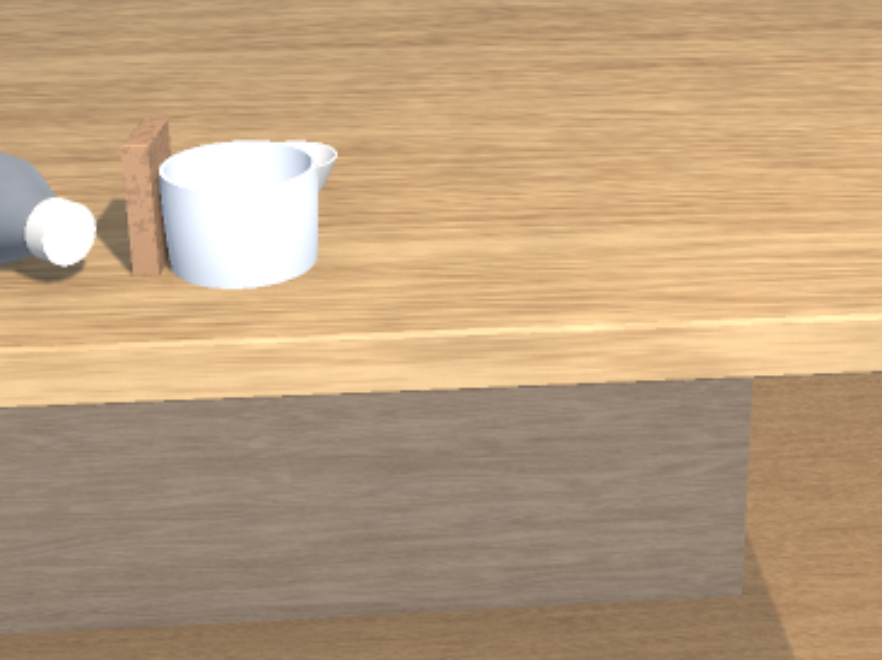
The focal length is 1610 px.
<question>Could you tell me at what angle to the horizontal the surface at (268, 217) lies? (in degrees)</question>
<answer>Roughly 89 deg</answer>
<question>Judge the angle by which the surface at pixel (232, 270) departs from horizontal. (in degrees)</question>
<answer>Roughly 85 deg</answer>
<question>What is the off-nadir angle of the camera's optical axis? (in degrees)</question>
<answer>Roughly 65 deg</answer>
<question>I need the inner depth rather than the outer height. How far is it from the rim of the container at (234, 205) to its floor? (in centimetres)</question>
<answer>Roughly 5 centimeters</answer>
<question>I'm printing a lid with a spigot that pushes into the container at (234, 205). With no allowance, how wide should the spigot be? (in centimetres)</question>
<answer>Roughly 7 centimeters</answer>
